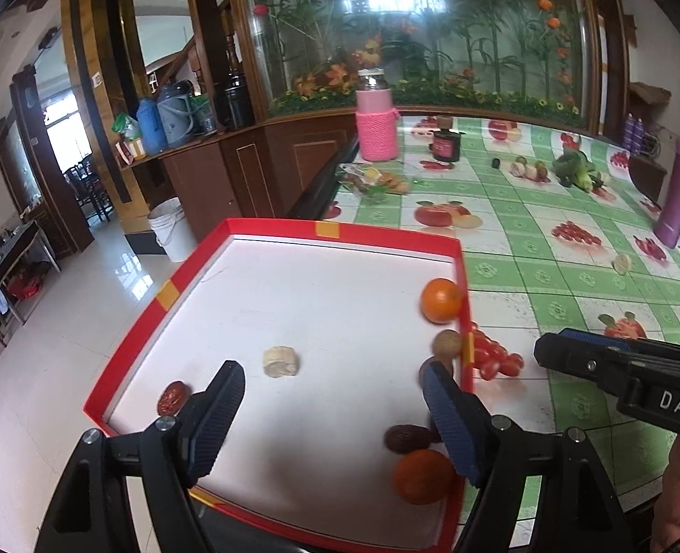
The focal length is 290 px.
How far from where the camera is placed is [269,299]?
25.1 cm

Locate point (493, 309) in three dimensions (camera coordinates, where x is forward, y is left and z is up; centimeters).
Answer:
(22.7, -13.6, -2.8)

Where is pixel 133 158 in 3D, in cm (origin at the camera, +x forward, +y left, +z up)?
(135.3, 129.0, 76.2)

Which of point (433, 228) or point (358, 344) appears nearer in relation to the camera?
point (358, 344)

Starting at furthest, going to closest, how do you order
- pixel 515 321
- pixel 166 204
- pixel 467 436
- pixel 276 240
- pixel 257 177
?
pixel 166 204 → pixel 257 177 → pixel 276 240 → pixel 515 321 → pixel 467 436

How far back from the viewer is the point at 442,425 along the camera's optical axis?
86mm

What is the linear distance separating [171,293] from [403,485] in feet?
0.805

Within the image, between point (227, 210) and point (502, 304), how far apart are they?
1525 millimetres

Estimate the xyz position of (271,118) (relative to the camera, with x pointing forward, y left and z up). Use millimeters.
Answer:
(1281, 341, 811)

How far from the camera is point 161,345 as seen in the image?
214 millimetres

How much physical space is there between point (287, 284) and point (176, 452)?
8.17 inches

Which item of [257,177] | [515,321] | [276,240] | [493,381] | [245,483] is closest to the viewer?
[245,483]

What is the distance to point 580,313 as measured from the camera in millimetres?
204

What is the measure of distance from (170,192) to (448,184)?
78.46 inches

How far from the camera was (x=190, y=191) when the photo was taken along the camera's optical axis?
1.426m

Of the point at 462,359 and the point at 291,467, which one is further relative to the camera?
the point at 462,359

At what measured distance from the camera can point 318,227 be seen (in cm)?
29.5

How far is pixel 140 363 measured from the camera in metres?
0.197

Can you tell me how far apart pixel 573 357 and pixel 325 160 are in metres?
1.431

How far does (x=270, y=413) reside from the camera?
0.171 metres

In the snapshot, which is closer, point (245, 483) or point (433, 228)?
point (245, 483)

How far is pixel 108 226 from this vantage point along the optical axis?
2637 millimetres

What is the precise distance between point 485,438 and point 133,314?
1840 millimetres
